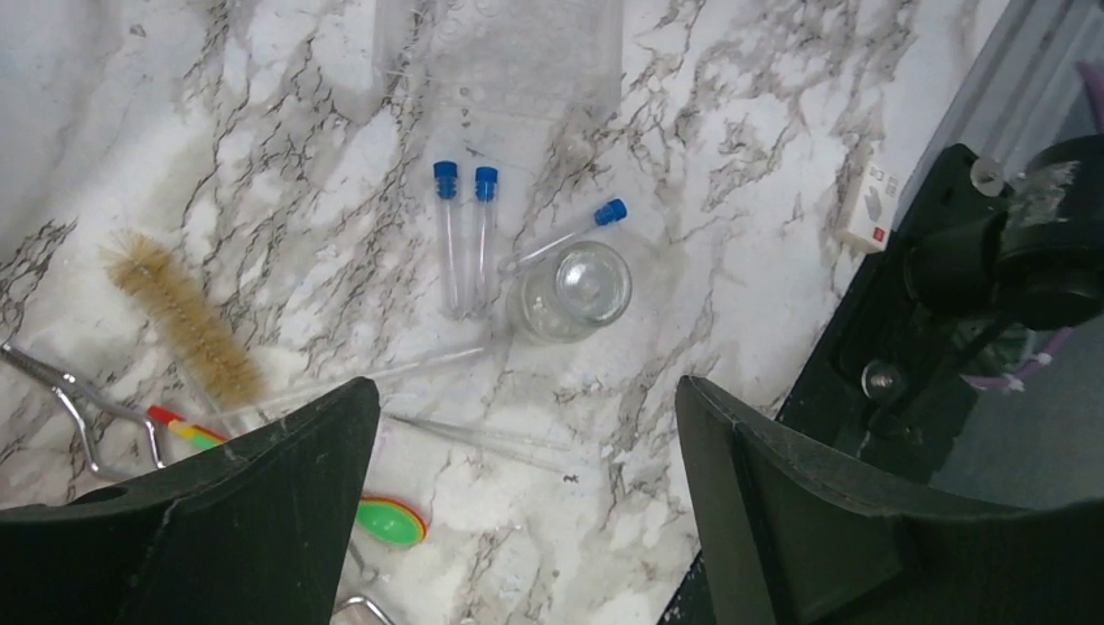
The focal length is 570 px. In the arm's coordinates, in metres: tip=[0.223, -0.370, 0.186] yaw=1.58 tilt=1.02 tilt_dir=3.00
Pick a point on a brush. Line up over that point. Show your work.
Brush: at (147, 274)
Spot straight below the gripper: (469, 392)
Error right in the picture ~ -0.151 m
Error up in the picture ~ 0.054 m
Picture right, in the arm's axes = (cos(yaw), sin(yaw)) = (cos(1.58), sin(1.58)) = (-0.009, 1.000)
Picture up, in the arm's axes = (-sin(yaw), cos(yaw)) = (-1.000, -0.009)
Move = error right * picture right + error up * picture up = -0.151 * (-0.009, 1.000) + 0.054 * (-1.000, -0.009) = (-0.053, -0.151) m
New position = tip + move = (0.223, -0.370) + (-0.053, -0.151) = (0.170, -0.521) m
Length of the move = sqrt((-0.053)**2 + (-0.151)**2) = 0.160 m
Already lined up (within 0.02 m)? 0.160 >= 0.02, so no
